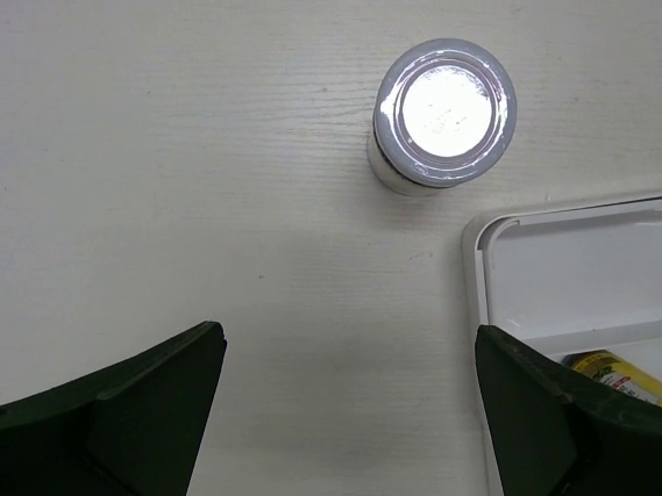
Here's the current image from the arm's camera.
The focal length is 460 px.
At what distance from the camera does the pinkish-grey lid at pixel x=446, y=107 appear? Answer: I'd estimate 193 millimeters.
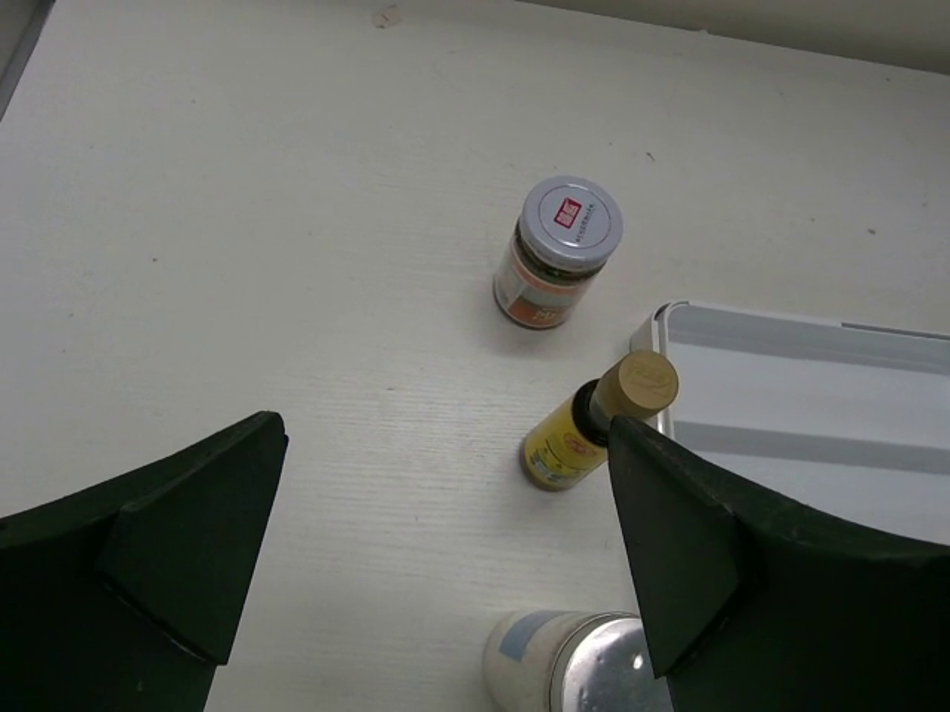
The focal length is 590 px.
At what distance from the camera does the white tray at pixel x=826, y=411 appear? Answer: I'd estimate 421 millimeters.
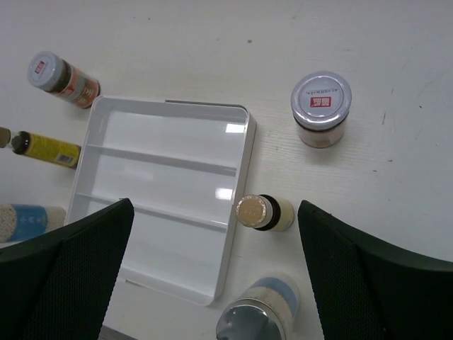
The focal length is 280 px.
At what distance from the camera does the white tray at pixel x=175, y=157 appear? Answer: I'd estimate 422 millimeters.
